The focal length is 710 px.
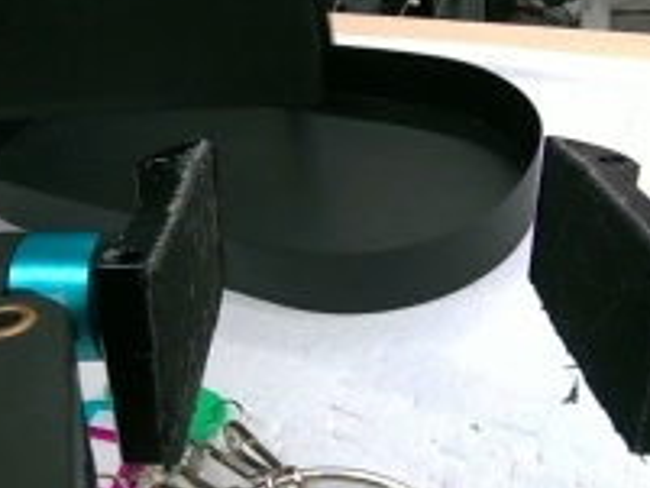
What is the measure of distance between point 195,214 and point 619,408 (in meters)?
0.063

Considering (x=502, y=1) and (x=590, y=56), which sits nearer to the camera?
(x=590, y=56)

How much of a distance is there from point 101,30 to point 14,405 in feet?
0.727

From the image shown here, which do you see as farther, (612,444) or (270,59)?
(270,59)

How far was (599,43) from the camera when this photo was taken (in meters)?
0.423

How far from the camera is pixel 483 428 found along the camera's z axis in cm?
21.7

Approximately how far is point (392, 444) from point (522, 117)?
0.162m

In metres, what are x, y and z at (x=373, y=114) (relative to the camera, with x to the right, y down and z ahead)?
(0.025, -0.068, 0.369)

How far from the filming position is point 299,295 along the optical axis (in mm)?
263

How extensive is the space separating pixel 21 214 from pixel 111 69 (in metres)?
0.100

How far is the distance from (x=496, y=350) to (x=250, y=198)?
0.141 meters

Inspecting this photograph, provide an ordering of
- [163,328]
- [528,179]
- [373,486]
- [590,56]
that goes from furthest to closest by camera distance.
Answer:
[590,56] > [528,179] > [373,486] > [163,328]

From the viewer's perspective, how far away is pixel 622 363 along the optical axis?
0.089 meters

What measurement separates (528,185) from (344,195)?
0.285 ft

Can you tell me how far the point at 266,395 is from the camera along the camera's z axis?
0.781 feet

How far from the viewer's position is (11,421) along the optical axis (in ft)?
0.198

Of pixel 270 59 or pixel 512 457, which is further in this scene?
pixel 270 59

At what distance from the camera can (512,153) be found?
32.0cm

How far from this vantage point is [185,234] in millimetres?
95

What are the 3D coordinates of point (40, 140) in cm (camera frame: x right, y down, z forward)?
(-16.2, -5.9, 39.8)

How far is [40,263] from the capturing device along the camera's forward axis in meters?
0.086

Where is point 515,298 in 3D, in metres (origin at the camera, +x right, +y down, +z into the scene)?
(0.069, 0.020, 0.256)

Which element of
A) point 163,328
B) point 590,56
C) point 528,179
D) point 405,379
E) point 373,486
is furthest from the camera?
point 590,56
